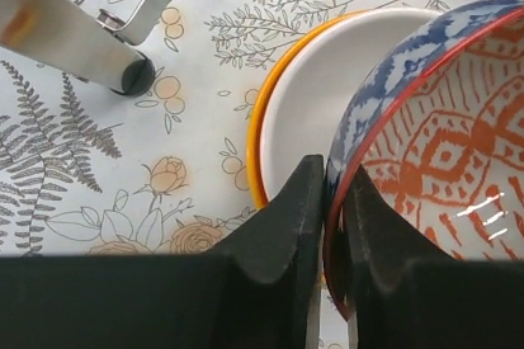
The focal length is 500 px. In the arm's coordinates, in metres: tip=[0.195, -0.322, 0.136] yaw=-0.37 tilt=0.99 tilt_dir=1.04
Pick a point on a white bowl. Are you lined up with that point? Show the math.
White bowl: at (317, 84)
Spot straight below the gripper: (286, 166)
Gap right in the picture ≈ 0.007 m
Gap up in the picture ≈ 0.036 m
Picture right, in the arm's axes = (cos(yaw), sin(yaw)) = (cos(-0.37), sin(-0.37)) = (0.932, -0.362)
Picture up, in the arm's axes = (-sin(yaw), cos(yaw)) = (0.362, 0.932)
Move = gap right · picture right + gap up · picture up = 0.007 · (0.932, -0.362) + 0.036 · (0.362, 0.932) = (0.020, 0.031) m
New position = tip + move = (0.195, -0.322) + (0.020, 0.031) = (0.215, -0.291) m
Distance to move = √(0.020² + 0.031²) = 0.037 m
Lined up (within 0.02 m)? 0.037 ≥ 0.02, so no
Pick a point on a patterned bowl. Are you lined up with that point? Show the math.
Patterned bowl: at (476, 128)
Spot straight below the gripper: (286, 166)
Gap right in the picture ≈ 0.052 m
Gap up in the picture ≈ 0.014 m
Picture right, in the arm's axes = (cos(yaw), sin(yaw)) = (cos(-0.37), sin(-0.37)) = (0.932, -0.362)
Picture up, in the arm's axes = (-sin(yaw), cos(yaw)) = (0.362, 0.932)
Move = gap right · picture right + gap up · picture up = 0.052 · (0.932, -0.362) + 0.014 · (0.362, 0.932) = (0.054, -0.006) m
New position = tip + move = (0.195, -0.322) + (0.054, -0.006) = (0.249, -0.328) m
Distance to move = √(0.054² + (-0.006)²) = 0.054 m
Lined up (within 0.02 m)? 0.054 ≥ 0.02, so no
